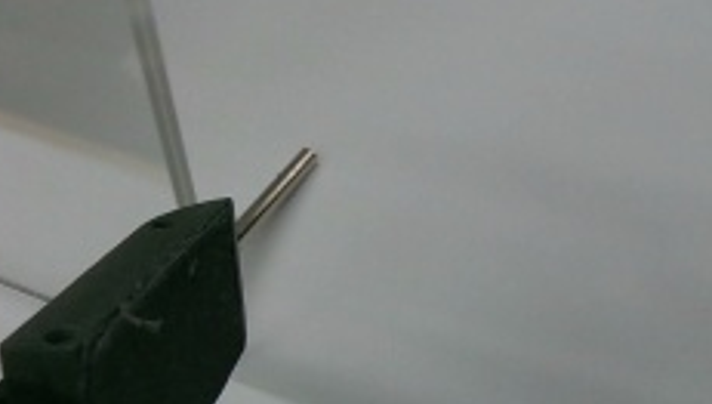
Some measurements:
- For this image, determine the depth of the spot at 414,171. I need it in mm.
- about 204mm
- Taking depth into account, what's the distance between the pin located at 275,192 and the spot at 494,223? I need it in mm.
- about 64mm
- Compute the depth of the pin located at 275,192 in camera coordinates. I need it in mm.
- about 202mm
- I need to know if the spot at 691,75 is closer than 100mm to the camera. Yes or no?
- no
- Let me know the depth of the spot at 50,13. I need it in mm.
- about 278mm
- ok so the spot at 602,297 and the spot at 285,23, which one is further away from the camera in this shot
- the spot at 285,23
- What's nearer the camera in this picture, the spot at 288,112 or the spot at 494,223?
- the spot at 494,223
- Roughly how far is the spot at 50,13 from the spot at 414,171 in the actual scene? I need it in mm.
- about 166mm
